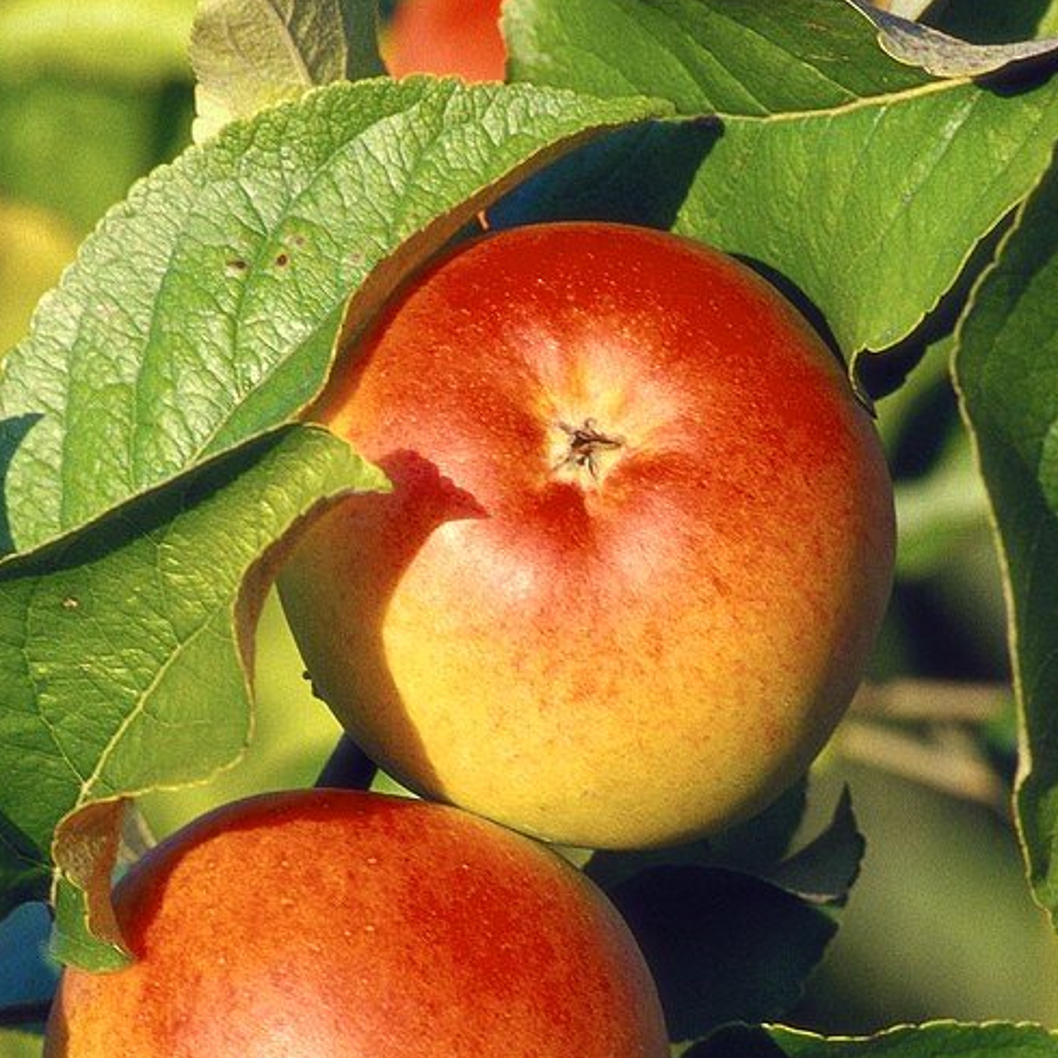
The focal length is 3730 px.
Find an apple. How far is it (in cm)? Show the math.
Position in the image: (596, 539)
Edges: (591, 844), (600, 226)
Size in the image = √((600 - 591)² + (844 - 226)²) = 618 px
Actual size ≈ 6.8 cm
Distance from the camera = focal length · actual size / size in the image = 3730 · 6.8 / 618 = 41.0 cm
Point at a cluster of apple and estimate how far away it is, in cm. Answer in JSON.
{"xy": [503, 693], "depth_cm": 40.4}
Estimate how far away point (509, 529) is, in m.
0.404
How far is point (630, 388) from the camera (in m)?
0.410
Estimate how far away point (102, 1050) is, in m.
0.406
